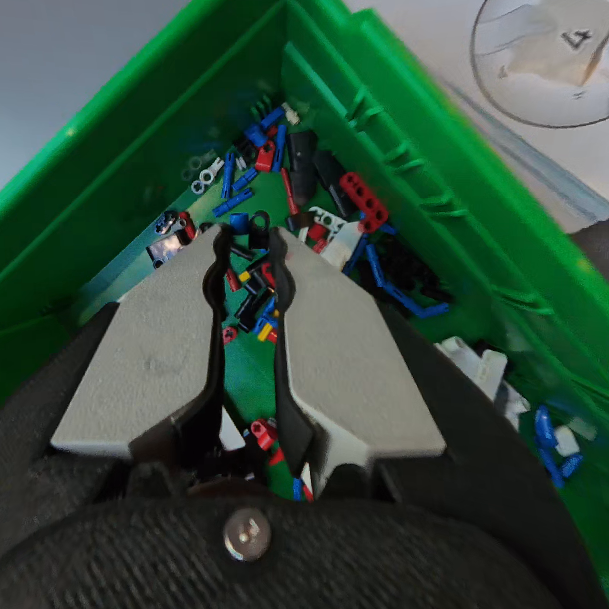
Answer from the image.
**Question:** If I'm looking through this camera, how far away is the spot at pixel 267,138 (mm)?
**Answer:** 191 millimeters.

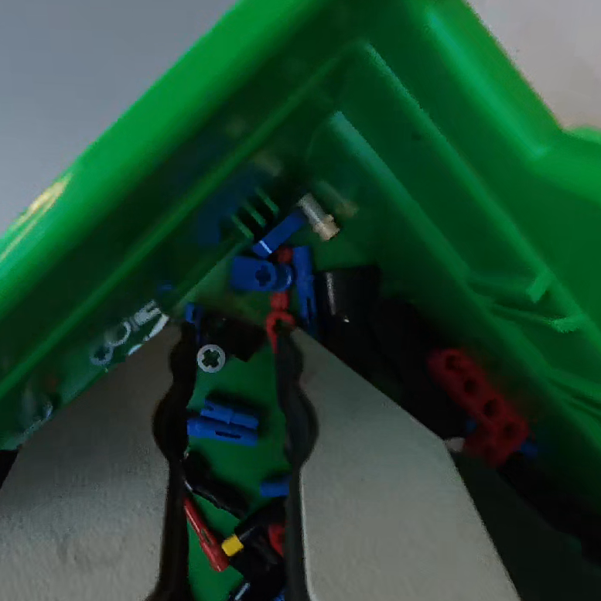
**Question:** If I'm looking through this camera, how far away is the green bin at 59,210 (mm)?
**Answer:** 59 millimeters.

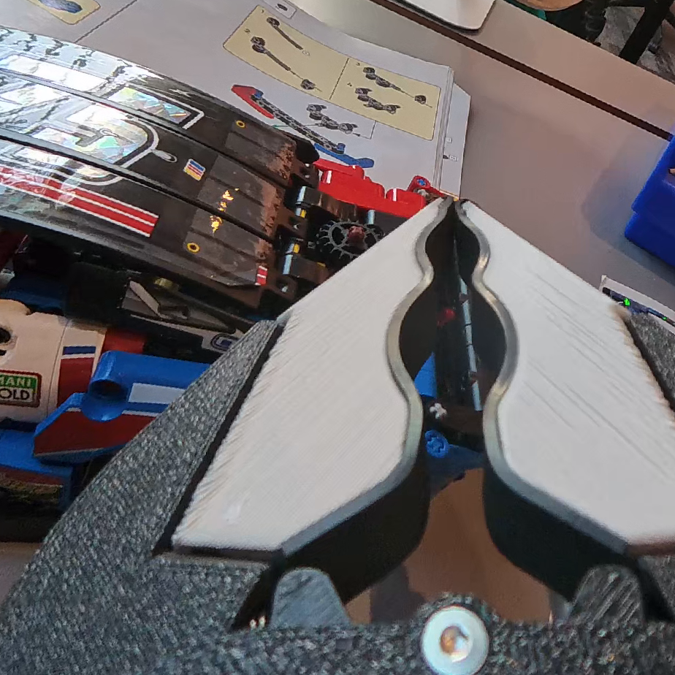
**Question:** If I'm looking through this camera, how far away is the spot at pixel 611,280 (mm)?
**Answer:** 294 millimeters.

